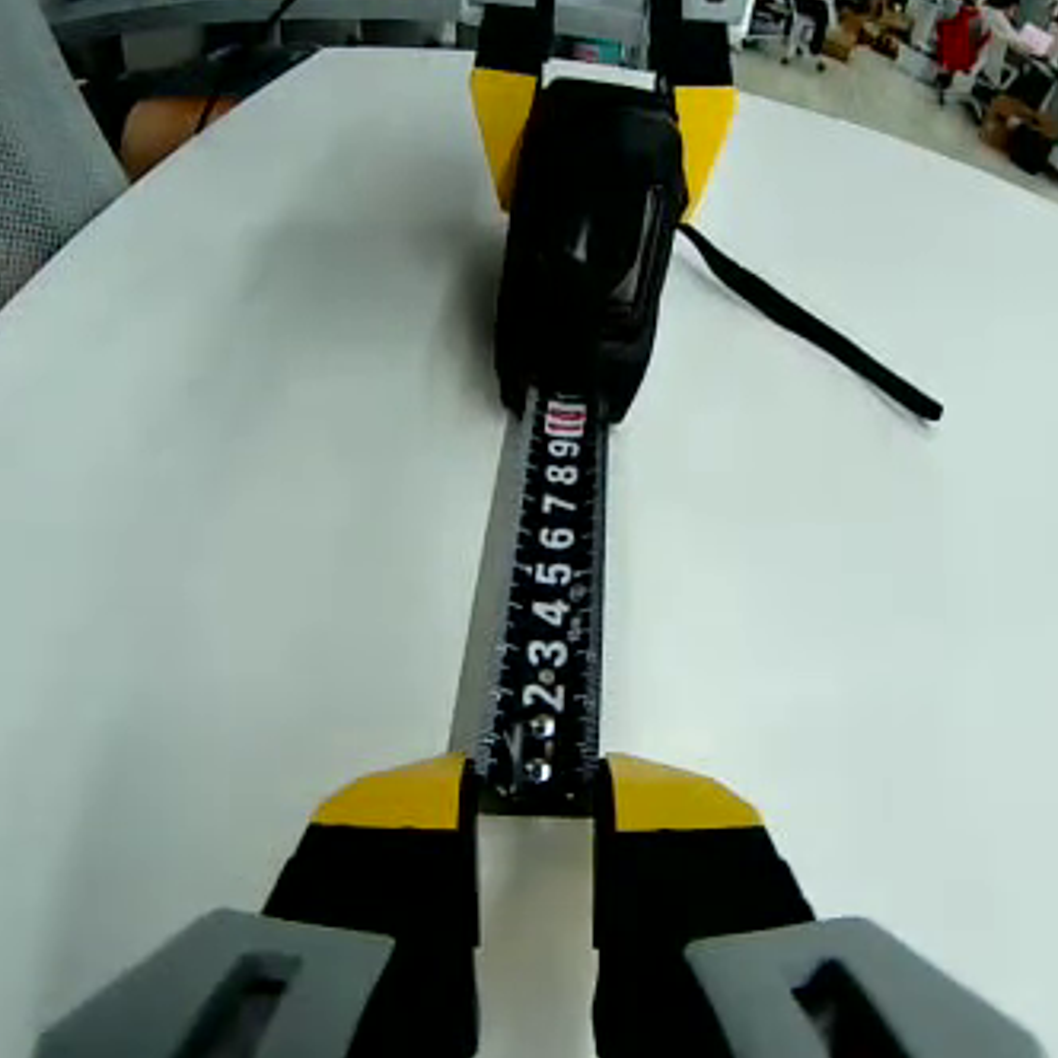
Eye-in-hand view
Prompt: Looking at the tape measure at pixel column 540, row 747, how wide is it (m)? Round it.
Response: 0.02 m wide.

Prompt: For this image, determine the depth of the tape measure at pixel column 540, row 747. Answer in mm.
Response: The depth is 122 mm.

